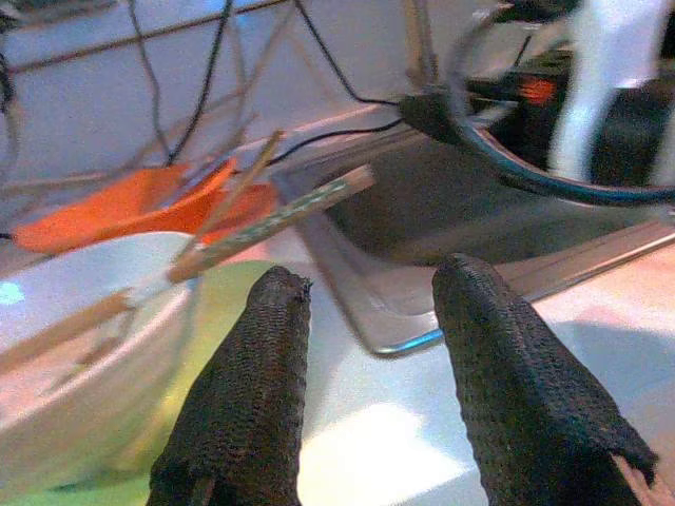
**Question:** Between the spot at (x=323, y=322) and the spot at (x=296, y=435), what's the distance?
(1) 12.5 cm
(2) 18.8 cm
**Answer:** 2

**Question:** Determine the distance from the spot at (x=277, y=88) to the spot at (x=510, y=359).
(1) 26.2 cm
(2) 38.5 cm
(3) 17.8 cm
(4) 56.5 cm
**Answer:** 4

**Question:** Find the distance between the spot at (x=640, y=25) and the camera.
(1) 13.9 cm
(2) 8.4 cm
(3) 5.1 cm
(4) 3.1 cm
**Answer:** 1

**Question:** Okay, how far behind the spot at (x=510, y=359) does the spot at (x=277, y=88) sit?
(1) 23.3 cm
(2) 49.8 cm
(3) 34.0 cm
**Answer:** 2

